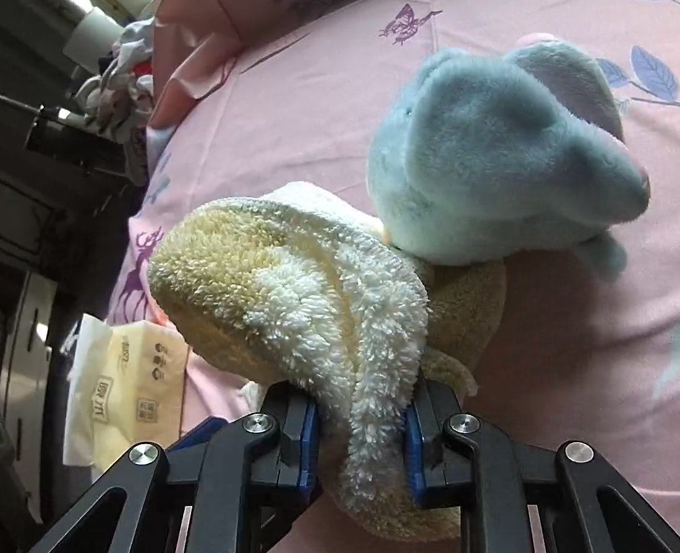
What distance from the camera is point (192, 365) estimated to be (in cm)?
26.7

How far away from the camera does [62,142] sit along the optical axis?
3.088 feet

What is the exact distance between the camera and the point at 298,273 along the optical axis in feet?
0.350

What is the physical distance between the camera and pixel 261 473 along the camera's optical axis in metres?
0.074

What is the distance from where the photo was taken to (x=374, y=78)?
0.870 feet

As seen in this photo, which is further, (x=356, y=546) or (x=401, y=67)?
(x=401, y=67)

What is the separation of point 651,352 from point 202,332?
16.5cm

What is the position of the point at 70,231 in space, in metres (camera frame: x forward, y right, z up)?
(1.831, -1.590, 0.239)

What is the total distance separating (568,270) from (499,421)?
71 mm

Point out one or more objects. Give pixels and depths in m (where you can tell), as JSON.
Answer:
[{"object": "blue plush toy", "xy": [492, 171]}, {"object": "pink bedsheet", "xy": [578, 387], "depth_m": 0.126}]

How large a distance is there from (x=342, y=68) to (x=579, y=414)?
304 millimetres

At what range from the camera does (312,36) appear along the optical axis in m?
0.348

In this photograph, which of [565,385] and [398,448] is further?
[565,385]

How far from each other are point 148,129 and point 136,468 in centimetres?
54.2

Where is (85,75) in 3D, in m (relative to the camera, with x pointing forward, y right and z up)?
(1.018, -0.941, 0.705)

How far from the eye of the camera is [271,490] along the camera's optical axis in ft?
0.233

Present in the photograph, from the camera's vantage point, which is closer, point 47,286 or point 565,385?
point 565,385

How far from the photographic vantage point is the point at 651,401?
106mm
